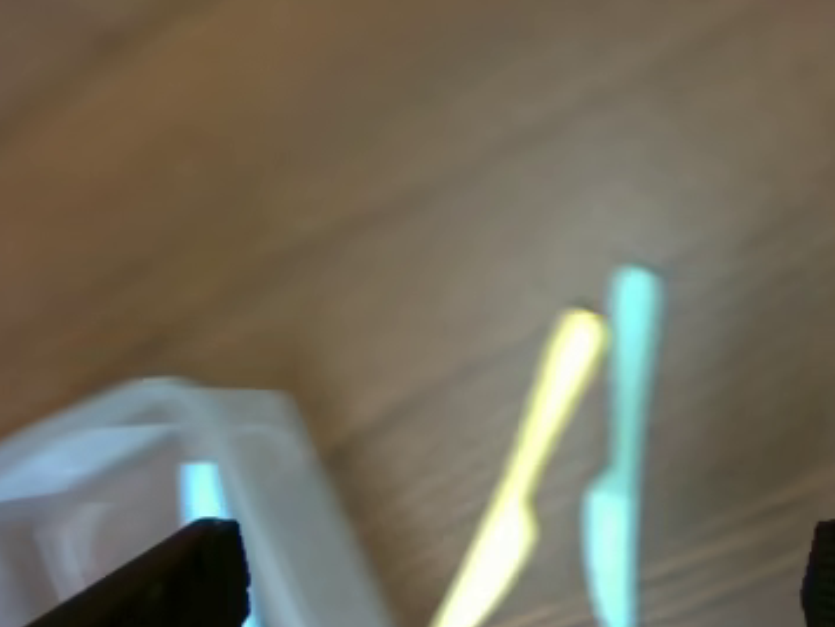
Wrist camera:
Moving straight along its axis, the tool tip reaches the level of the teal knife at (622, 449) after 8.7 inches.
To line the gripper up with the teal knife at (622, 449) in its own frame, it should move 2.0 inches to the right and 5.8 inches down.
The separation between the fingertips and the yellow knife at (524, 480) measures 10.9 inches.
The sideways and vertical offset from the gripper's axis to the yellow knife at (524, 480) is 0.2 inches to the right and 6.5 inches down.
